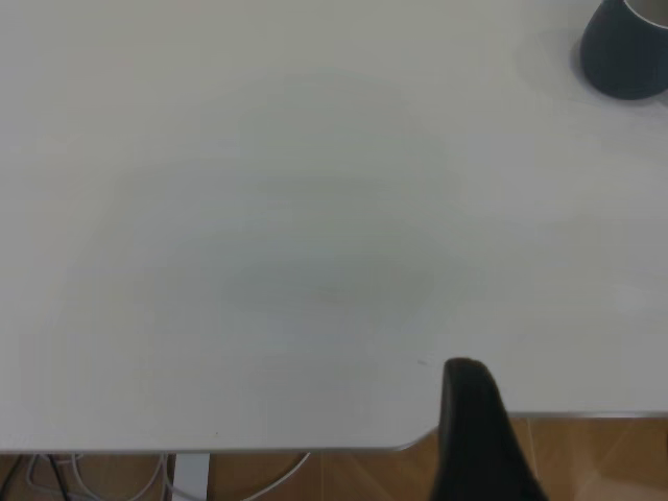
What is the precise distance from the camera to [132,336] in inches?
18.70

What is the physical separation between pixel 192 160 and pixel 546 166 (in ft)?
0.989

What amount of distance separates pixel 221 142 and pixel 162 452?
25.7 cm

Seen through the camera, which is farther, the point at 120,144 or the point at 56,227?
the point at 120,144

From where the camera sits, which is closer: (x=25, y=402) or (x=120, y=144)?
(x=25, y=402)

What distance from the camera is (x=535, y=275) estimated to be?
1.664 ft

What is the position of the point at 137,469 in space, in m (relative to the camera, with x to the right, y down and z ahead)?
(-0.441, 0.457, 1.394)

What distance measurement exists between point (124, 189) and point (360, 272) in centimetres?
20.6

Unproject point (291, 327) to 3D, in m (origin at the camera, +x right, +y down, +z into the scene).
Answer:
(-0.037, 0.052, 0.482)

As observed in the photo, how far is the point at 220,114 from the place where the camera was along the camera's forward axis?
1.844ft

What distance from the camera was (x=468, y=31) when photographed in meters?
0.613

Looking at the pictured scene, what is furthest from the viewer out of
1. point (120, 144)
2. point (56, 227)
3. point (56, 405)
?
point (120, 144)

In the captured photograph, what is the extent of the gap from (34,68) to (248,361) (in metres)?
0.337

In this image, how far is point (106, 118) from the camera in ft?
1.822

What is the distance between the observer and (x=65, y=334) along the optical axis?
474 mm

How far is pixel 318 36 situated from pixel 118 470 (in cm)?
113.7

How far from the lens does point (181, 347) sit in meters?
0.473

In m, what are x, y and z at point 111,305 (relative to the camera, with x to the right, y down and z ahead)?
(-0.173, 0.036, 0.485)

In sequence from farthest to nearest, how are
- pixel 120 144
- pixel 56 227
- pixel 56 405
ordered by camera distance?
pixel 120 144
pixel 56 227
pixel 56 405

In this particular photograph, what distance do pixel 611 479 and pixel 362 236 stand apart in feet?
3.793

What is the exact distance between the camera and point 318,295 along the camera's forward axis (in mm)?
493

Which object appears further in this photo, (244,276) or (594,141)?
(594,141)

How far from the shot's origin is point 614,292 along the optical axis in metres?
0.503
